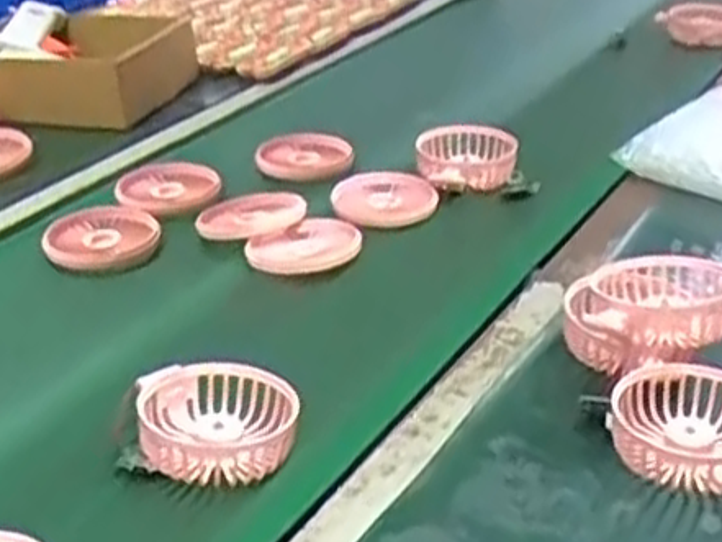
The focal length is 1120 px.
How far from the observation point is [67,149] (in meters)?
1.02

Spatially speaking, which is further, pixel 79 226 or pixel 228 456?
pixel 79 226

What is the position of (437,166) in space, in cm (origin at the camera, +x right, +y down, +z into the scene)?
(6.5, -8.9, 94.6)

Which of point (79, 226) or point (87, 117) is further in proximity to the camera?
point (87, 117)

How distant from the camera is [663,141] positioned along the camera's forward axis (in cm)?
92.7

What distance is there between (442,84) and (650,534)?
1167 millimetres

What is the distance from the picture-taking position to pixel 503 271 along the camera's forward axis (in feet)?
3.24

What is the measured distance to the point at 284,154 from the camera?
1.01m

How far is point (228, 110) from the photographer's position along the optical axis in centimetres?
110.9

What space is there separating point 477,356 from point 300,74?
57.8cm

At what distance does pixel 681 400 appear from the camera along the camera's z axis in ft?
2.16

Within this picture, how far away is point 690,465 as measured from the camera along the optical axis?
588 millimetres

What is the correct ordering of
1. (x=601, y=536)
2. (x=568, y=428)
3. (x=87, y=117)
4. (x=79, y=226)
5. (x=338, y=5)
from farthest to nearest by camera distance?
(x=338, y=5) → (x=87, y=117) → (x=79, y=226) → (x=568, y=428) → (x=601, y=536)

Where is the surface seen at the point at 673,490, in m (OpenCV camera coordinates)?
(0.168, 0.118, 0.596)

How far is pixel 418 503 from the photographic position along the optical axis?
1.948 ft

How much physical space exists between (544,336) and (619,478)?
142 millimetres

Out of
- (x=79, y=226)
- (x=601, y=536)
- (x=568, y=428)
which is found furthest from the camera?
(x=79, y=226)

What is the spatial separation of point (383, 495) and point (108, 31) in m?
0.73

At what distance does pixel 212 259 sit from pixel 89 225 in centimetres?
9.7

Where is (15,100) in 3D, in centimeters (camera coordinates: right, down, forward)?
(-33.3, -16.4, 109.2)

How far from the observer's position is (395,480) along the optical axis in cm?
61.8

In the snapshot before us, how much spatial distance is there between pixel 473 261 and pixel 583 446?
13.74 inches

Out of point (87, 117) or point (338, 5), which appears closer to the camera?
point (87, 117)
